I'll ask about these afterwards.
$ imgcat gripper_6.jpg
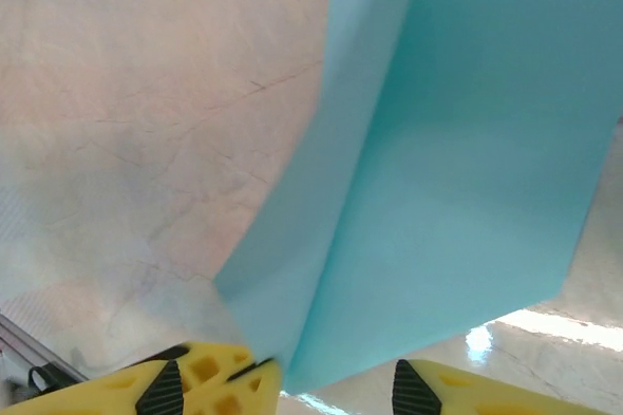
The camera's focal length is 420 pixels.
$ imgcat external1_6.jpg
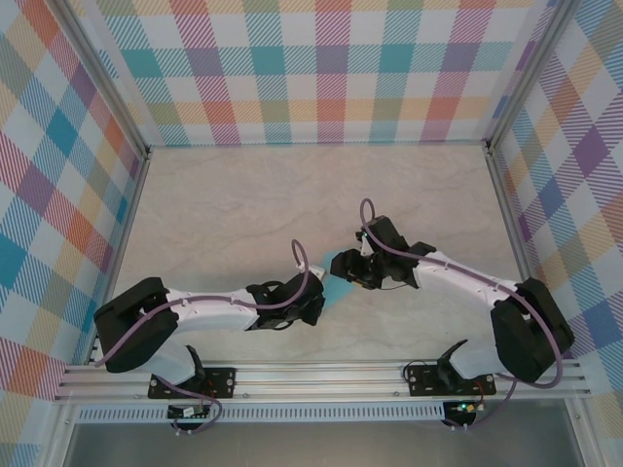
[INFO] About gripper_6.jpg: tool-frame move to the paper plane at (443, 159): Right by 0.053 meters, then up by 0.031 meters, then forward by 0.066 meters.
